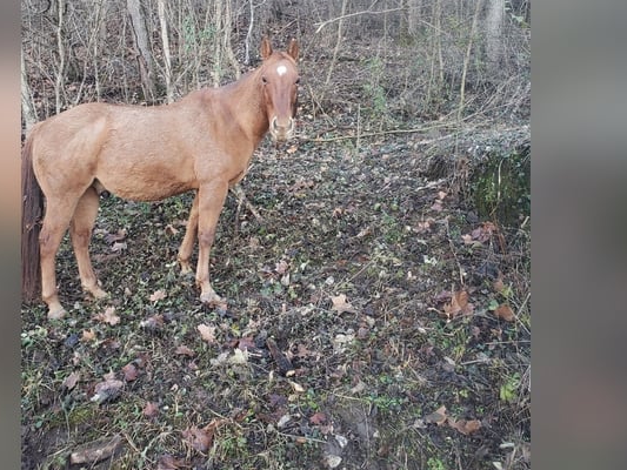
Q1. Range to the horse at (148, 167)? In m, please.
A1. 3.92 meters

